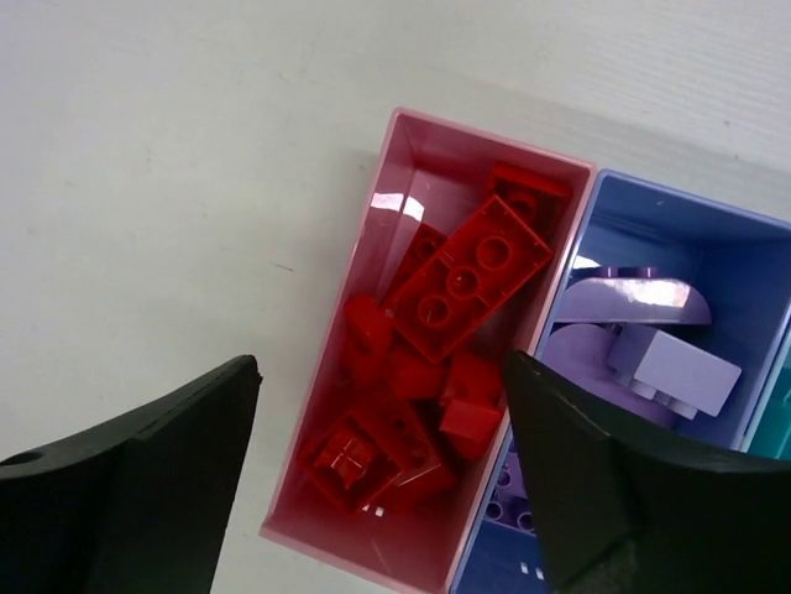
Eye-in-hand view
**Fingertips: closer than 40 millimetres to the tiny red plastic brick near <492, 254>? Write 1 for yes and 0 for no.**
0

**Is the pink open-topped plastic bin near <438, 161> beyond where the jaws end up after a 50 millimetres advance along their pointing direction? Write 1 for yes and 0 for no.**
1

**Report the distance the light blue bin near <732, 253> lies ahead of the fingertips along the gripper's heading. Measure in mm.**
61

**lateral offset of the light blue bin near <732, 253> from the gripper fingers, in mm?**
right: 143

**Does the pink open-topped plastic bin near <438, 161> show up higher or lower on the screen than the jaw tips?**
higher

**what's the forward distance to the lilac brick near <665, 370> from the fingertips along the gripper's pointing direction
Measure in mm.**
9

